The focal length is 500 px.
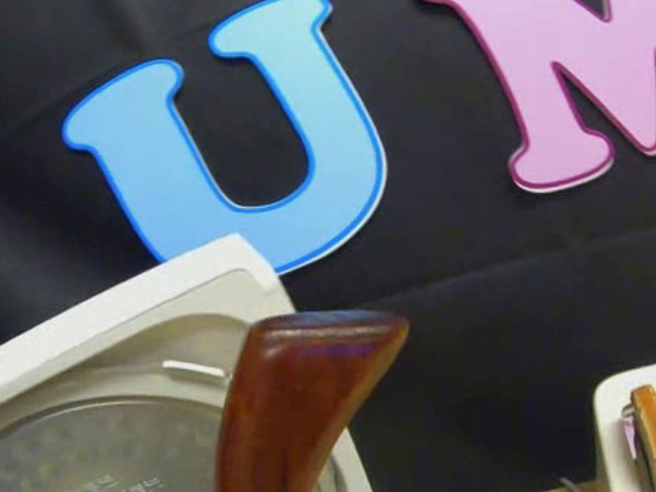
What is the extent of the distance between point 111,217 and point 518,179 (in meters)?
0.428

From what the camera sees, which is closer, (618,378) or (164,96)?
(618,378)

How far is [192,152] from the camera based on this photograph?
484 millimetres

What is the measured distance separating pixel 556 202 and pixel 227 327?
40.8cm

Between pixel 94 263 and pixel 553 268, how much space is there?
498mm

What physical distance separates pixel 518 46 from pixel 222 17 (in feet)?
0.978

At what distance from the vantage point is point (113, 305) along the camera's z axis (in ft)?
0.509

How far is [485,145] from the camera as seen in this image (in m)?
0.460

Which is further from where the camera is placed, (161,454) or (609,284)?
(609,284)

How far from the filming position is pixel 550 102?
439 millimetres

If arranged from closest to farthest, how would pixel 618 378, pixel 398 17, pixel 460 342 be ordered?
pixel 618 378, pixel 398 17, pixel 460 342

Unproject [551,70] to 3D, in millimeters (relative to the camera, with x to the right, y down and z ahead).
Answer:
(228, -215, 431)

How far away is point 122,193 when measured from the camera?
1.615 feet

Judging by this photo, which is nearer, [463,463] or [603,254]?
[603,254]

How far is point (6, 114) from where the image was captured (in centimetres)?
45.6

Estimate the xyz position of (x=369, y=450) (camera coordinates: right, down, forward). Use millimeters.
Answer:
(56, 275, 536)

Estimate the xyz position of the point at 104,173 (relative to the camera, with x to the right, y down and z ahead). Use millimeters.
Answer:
(-238, -99, 489)

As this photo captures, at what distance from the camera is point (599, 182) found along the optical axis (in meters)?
0.446

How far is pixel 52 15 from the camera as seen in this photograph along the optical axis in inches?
17.49

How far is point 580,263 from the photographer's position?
1.523ft

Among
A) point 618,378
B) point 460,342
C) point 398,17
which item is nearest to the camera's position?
point 618,378

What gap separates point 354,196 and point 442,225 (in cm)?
9.3

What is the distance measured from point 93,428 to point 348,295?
0.367 meters
